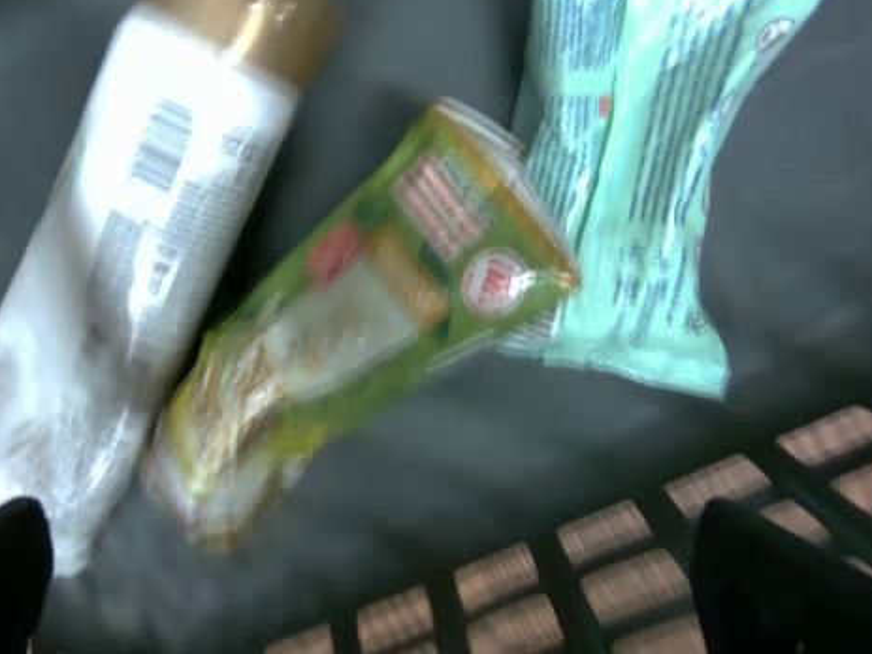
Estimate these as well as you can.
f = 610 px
<question>Looking at the image, does the pale green packet at (710,25) sit to the right of the end effector?
1) No 2) Yes</question>
<answer>2</answer>
<question>how should the end effector move to reach the barcode at (166,132), relative to itself
1) 4.7 cm to the right, 4.7 cm up, 8.2 cm forward 2) 4.7 cm to the left, 4.7 cm up, 8.2 cm forward 3) 4.7 cm to the right, 4.7 cm down, 8.2 cm forward 4) 4.7 cm to the left, 4.7 cm down, 8.2 cm forward</question>
<answer>2</answer>
<question>From the hand camera, give the pale green packet at (710,25)'s vertical offset from the gripper centerline.
1) 7.1 cm up 2) 7.1 cm down</question>
<answer>1</answer>
<question>Teleop check — nudging the hand 4.8 cm forward, would it still be short of the pale green packet at (710,25)?
1) No 2) Yes</question>
<answer>2</answer>
